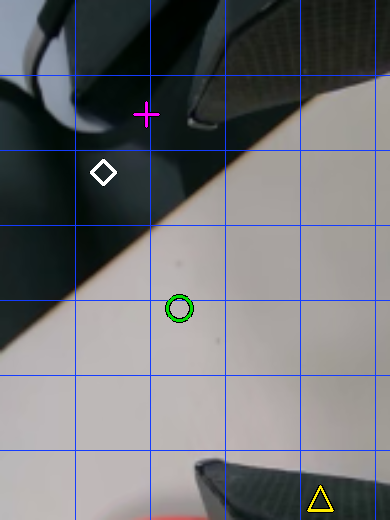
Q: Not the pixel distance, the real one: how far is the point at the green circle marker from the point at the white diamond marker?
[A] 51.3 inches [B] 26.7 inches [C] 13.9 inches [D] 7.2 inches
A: [B] 26.7 inches
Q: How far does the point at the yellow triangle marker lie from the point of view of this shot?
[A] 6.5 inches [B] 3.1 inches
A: [B] 3.1 inches
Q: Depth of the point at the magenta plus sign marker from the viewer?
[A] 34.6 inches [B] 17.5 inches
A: [A] 34.6 inches
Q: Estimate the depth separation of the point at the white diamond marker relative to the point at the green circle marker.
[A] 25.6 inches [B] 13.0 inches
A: [A] 25.6 inches
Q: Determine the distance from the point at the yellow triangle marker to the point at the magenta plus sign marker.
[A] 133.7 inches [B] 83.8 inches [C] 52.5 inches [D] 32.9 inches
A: [D] 32.9 inches
